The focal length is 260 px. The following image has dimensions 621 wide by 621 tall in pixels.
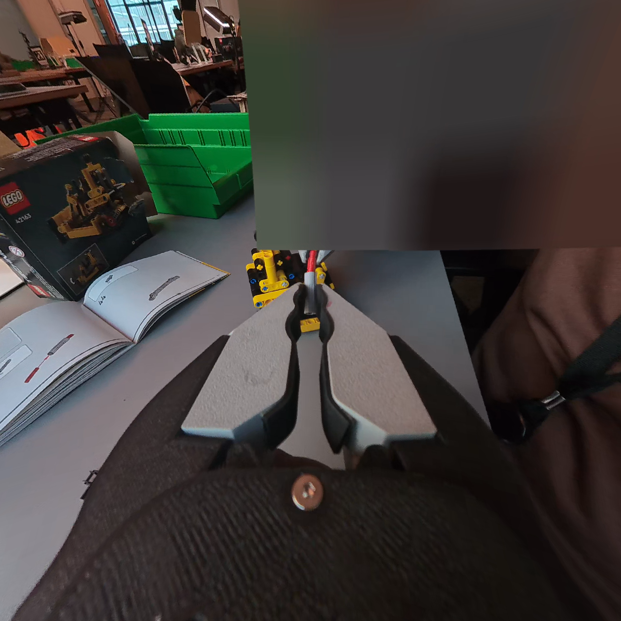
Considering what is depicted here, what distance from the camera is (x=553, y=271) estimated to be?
0.695 feet

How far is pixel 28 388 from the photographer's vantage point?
7.41 inches

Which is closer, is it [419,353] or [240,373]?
[240,373]

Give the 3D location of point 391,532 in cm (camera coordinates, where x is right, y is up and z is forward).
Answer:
(1.4, -3.8, 4.5)

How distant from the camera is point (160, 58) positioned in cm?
226.4

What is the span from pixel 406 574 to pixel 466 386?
0.593 ft

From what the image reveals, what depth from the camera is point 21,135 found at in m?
1.504

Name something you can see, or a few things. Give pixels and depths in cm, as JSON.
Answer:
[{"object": "lego box", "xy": [67, 215], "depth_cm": 25.8}, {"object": "open instruction booklet", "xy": [111, 319], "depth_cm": 25.1}, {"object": "green bin", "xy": [198, 168], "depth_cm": 33.8}, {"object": "yellow-and-black lego model", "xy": [268, 278], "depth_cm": 20.8}]

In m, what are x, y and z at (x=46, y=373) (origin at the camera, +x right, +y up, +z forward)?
(-0.196, -0.047, 0.193)

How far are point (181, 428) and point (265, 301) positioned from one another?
0.151 meters

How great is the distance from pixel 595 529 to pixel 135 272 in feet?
1.400

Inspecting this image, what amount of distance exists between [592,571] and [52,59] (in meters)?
6.619

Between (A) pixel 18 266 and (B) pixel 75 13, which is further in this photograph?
(B) pixel 75 13

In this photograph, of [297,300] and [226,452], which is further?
[297,300]

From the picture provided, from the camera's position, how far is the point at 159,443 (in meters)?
0.061

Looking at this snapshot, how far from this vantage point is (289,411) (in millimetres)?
74

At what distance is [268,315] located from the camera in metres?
0.105

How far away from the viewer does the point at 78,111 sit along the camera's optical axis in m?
3.900
